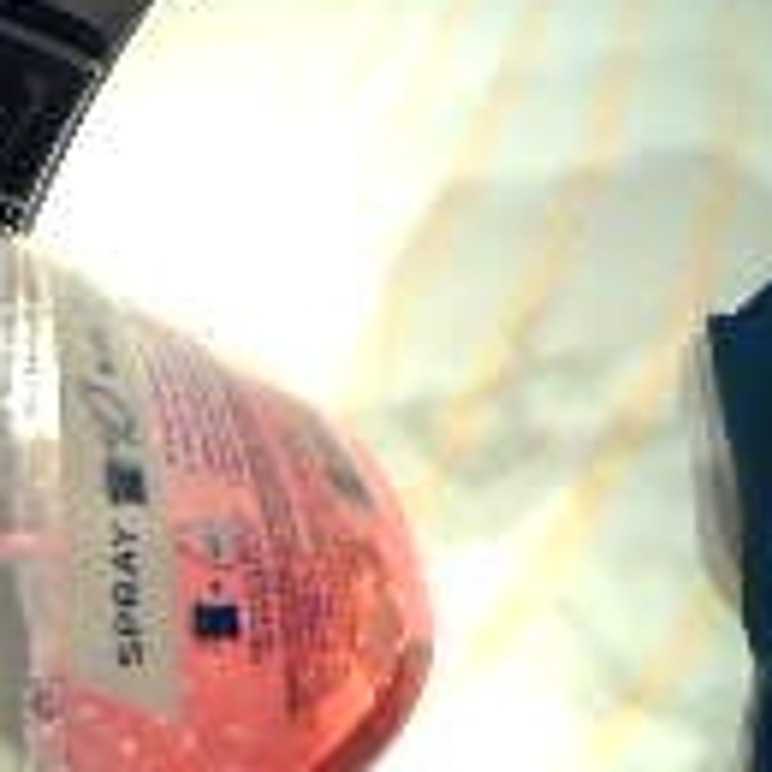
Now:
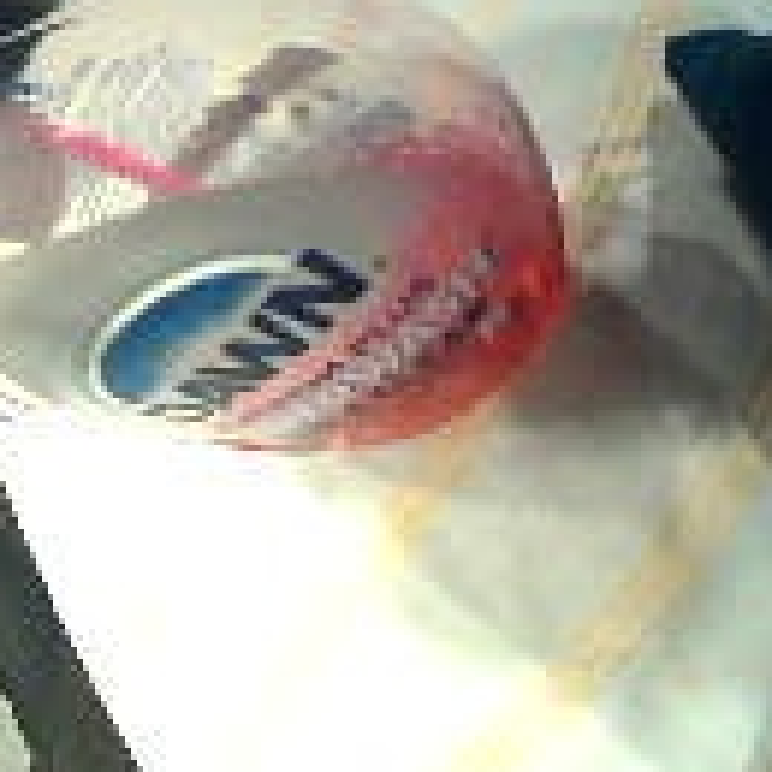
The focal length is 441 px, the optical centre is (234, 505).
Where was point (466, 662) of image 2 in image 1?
[523, 733]
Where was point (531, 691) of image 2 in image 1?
[567, 751]
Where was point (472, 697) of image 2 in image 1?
[526, 757]
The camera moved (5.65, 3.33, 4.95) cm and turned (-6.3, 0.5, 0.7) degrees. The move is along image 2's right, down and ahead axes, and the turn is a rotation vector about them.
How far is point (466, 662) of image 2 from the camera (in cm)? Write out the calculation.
Same point in image 1: (523, 733)
Lens distortion: too large to triangulate
Estimated depth ≈ 12.1 cm
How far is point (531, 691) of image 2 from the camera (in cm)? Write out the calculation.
Same point in image 1: (567, 751)
Lens distortion: too large to triangulate
Estimated depth ≈ 10.7 cm
